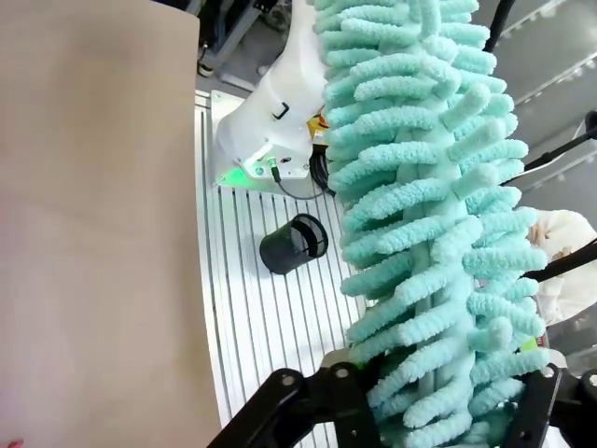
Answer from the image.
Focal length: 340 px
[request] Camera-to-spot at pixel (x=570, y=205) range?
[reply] 1.83 m.
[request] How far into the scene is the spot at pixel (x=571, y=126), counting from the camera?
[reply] 1.86 m.
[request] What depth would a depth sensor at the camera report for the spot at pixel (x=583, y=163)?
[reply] 1.78 m.
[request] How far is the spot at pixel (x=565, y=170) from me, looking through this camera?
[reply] 1.87 m.
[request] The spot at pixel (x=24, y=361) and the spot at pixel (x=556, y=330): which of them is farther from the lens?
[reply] The spot at pixel (x=556, y=330).
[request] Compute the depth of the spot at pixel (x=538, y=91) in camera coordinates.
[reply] 2.02 m.
